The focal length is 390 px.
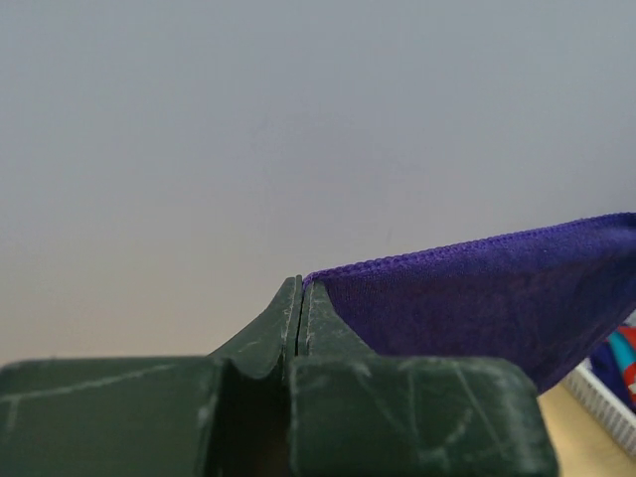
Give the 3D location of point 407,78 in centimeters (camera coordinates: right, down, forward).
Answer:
(9.0, -17.2, 40.2)

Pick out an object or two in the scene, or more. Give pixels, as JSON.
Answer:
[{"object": "purple towel", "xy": [497, 309]}]

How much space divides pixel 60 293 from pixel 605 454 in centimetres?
80.5

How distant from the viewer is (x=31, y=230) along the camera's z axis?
38.6 cm

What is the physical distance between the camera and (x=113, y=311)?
18.65 inches

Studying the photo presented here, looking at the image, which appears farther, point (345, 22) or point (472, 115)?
point (472, 115)

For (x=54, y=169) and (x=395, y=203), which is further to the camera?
(x=395, y=203)

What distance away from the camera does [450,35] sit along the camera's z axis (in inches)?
15.27

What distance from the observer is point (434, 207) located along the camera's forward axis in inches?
20.48

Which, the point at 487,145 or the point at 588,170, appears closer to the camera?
the point at 487,145

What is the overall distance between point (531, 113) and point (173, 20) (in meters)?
0.411

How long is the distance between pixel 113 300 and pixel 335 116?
0.337 metres

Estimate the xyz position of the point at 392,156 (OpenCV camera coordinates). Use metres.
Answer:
(0.083, -0.102, 0.454)

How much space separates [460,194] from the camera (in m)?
0.519

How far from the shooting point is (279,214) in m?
0.458

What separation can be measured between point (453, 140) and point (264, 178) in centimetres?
23.0

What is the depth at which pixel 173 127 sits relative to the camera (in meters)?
0.365

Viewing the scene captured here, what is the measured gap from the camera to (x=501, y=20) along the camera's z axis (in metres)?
0.393
